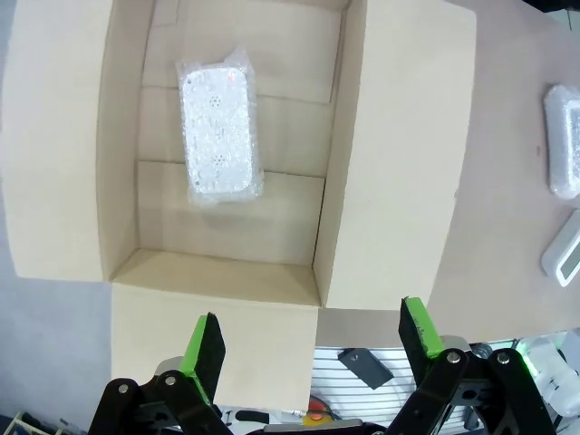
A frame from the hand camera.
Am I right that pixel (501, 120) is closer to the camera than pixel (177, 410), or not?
no
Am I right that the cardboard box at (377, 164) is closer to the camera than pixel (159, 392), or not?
no
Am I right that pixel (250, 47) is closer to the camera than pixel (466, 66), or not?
no
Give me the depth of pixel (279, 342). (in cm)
35.1 cm
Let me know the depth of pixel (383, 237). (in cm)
32.5 cm
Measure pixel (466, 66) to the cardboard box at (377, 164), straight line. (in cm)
14.2 cm
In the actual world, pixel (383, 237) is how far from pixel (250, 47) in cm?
26.9 cm
